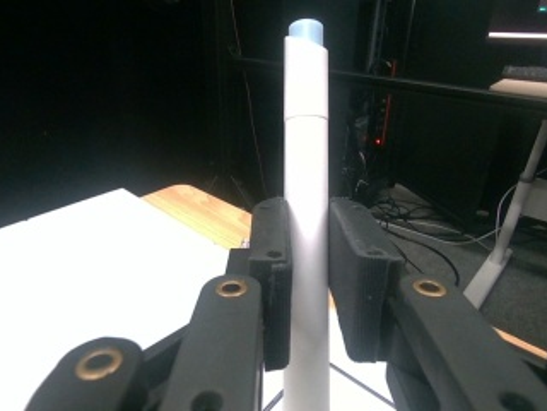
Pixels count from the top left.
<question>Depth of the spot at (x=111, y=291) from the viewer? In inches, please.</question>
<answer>Its depth is about 13.1 inches.</answer>
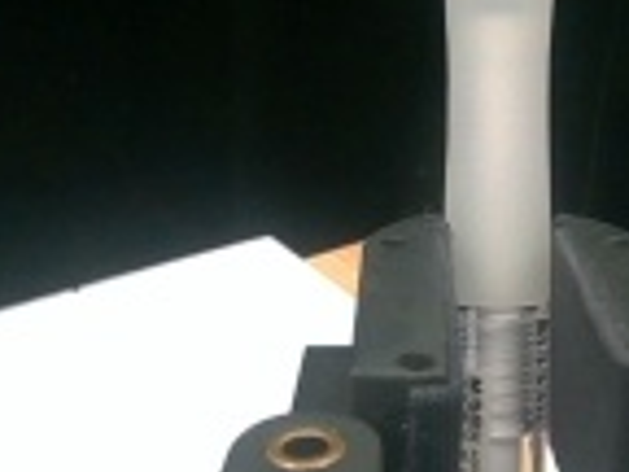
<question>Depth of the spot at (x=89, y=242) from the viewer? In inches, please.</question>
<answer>Its depth is about 49.2 inches.</answer>
